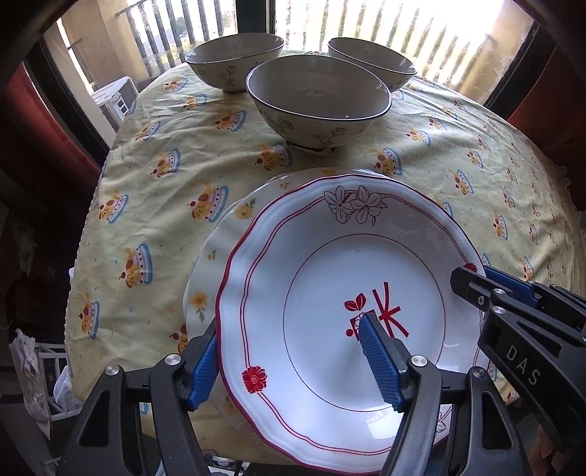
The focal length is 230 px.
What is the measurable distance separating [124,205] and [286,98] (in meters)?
0.195

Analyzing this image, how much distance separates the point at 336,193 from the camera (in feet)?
0.429

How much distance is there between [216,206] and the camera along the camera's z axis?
0.184 meters

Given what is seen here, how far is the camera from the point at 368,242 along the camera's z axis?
14.1 centimetres

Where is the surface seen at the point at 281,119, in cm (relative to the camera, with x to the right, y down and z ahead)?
(-1.0, -9.8, 14.1)

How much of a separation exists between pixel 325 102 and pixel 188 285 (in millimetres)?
206

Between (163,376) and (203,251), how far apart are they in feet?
0.281

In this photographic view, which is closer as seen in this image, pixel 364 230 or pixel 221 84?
pixel 364 230

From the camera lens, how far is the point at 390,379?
0.233ft

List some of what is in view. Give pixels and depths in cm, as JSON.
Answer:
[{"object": "red-rimmed plate", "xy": [352, 322], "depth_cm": 12.7}]

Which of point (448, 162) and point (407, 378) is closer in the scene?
point (407, 378)

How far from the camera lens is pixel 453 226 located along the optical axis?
0.432 feet

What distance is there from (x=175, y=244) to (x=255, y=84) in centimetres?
15.5

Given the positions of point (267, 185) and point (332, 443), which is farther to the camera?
point (267, 185)

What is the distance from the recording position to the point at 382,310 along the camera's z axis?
0.432 feet

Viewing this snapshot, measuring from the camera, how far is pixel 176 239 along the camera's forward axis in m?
0.173

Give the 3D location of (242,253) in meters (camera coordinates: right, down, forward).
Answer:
(-0.026, -0.001, 0.108)

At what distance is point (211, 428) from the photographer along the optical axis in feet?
0.417
